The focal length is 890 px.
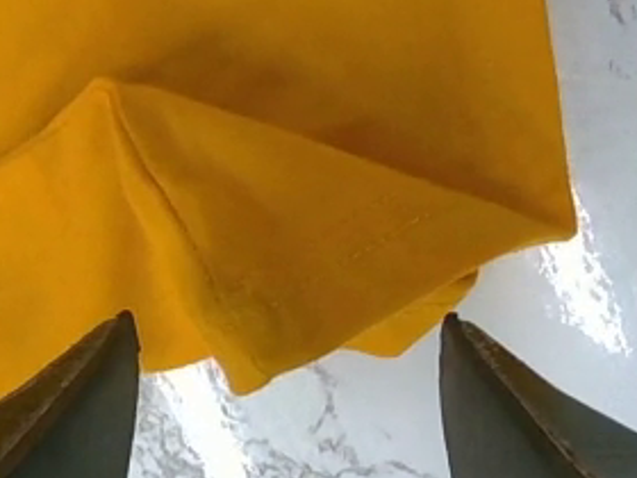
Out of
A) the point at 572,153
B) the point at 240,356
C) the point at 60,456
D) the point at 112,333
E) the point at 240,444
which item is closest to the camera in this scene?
the point at 60,456

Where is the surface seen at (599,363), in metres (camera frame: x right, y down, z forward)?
(0.064, 0.028, 0.206)

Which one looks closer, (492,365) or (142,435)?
(492,365)

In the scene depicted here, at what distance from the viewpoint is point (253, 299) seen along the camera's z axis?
162 millimetres

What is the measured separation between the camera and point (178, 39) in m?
0.20

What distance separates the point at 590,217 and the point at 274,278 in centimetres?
7.9

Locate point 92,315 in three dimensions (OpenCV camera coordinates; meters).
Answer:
(-0.050, 0.017, 0.197)

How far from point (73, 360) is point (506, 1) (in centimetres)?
11.6

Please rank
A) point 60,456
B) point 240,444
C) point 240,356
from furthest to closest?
1. point 240,444
2. point 240,356
3. point 60,456

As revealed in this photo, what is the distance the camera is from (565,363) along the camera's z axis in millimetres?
207

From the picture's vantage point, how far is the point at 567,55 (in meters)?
0.19

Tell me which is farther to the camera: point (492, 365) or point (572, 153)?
point (572, 153)

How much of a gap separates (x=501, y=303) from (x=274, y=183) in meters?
0.07

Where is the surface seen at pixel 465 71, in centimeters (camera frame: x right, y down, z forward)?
(3.1, -3.6, 18.9)

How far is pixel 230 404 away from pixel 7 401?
11.3 cm

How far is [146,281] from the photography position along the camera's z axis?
0.627ft

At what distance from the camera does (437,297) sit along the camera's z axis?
7.71 inches

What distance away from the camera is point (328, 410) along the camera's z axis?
8.45 inches

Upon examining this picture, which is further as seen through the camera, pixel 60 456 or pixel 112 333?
pixel 112 333

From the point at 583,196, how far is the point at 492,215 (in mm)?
32

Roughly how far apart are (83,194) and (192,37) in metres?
0.04

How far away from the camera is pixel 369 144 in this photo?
0.19m

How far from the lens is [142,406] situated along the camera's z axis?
0.22 m
